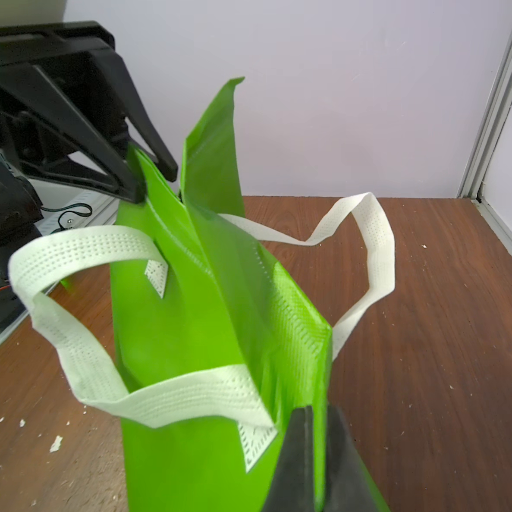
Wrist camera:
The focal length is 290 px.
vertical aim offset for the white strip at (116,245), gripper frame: Up: 1.3 inches
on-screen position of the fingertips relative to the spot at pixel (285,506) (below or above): Above
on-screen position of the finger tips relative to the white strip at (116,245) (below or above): Below
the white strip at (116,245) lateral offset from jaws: Left: 3.5 inches
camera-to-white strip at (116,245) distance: 5.4 inches
